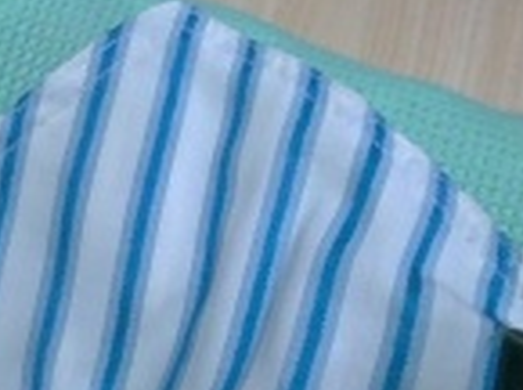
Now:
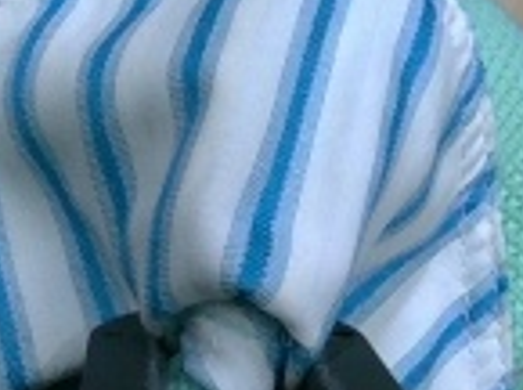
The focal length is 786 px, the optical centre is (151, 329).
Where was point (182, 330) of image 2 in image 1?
moved
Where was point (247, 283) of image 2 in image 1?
moved
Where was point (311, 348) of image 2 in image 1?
moved
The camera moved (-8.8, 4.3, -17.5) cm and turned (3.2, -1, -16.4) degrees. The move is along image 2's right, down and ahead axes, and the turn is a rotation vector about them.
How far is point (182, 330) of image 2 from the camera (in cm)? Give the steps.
In image 1: it moved, so can't triangulate
Estimated depth ~ 9.4 cm
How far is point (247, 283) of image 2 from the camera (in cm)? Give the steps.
In image 1: it moved, so can't triangulate
Estimated depth ~ 8.3 cm
